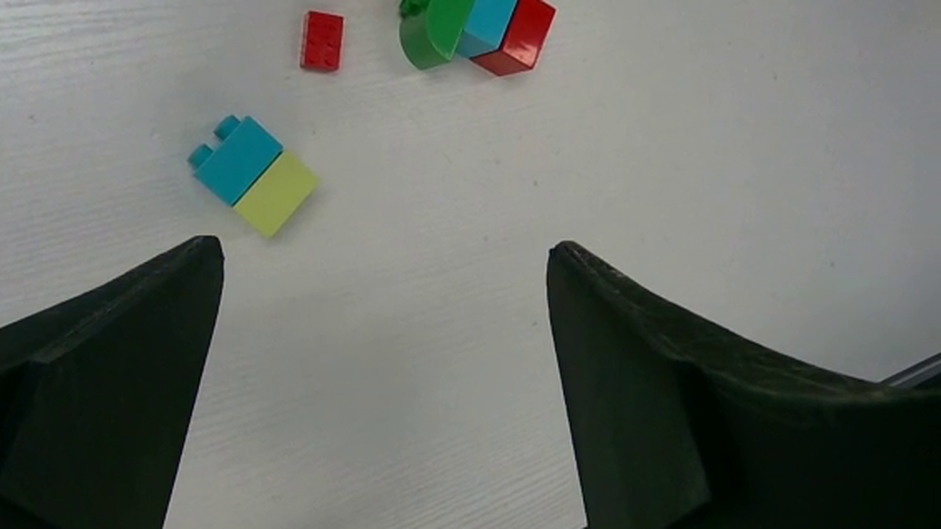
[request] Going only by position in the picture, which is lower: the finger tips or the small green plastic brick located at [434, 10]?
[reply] The finger tips are lower in the picture.
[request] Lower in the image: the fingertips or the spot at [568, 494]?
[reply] In the image, the spot at [568, 494] appears lower than the fingertips.
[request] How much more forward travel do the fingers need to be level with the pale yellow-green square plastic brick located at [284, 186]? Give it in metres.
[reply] About 0.078 metres, forward only.
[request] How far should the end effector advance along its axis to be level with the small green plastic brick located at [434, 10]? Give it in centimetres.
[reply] 15.0 centimetres from the fingertips.
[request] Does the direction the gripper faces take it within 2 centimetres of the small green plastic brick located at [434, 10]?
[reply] no
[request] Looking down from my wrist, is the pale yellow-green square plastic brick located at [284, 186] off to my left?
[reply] yes
